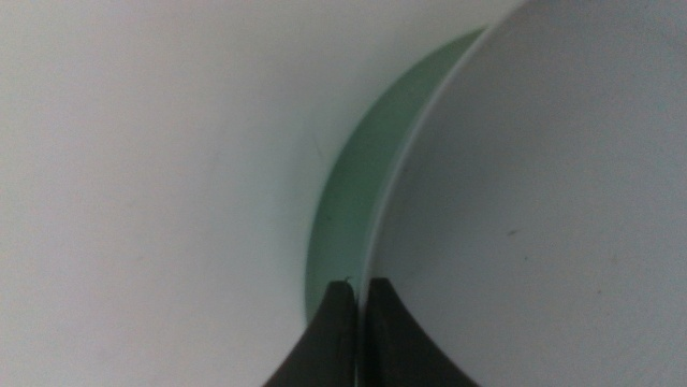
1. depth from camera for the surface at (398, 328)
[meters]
about 0.092 m
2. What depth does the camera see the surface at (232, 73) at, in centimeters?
about 17.9 cm
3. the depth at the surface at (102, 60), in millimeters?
about 165 mm
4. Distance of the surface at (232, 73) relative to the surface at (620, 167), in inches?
about 5.6 in
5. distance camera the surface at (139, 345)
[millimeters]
about 173 mm
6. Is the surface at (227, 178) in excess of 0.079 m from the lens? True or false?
true
